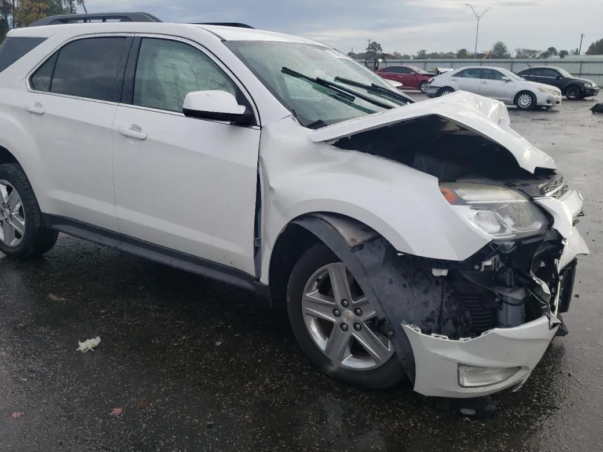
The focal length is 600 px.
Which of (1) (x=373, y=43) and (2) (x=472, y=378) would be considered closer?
(2) (x=472, y=378)

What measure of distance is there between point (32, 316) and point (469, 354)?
2978 mm

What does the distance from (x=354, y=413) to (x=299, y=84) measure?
203 centimetres

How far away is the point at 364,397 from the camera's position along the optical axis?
3218mm

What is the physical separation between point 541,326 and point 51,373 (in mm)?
2627

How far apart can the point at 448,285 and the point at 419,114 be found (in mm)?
835

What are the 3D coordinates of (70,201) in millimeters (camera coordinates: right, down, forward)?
(-1751, -184, 4514)

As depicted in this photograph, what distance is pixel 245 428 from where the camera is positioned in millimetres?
2940

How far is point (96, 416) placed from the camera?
302cm

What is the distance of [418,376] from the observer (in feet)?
9.44

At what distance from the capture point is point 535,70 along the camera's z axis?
27181mm

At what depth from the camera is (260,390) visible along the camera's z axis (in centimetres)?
327

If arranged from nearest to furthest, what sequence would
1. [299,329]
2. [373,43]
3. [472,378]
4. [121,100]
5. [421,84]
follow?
[472,378] < [299,329] < [121,100] < [421,84] < [373,43]

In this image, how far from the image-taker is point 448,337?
2808mm

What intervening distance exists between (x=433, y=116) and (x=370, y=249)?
2.39 ft

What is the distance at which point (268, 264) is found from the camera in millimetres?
3478

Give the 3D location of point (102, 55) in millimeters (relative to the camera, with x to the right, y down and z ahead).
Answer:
(-1464, -1255, 4369)

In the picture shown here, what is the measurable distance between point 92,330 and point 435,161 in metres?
2.44

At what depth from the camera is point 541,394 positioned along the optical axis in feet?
10.8

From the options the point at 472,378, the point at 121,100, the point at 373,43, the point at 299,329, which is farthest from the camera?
the point at 373,43

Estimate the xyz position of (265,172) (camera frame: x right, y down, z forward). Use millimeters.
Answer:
(-208, -304, 3417)

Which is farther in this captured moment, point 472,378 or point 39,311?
point 39,311

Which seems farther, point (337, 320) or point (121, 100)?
point (121, 100)
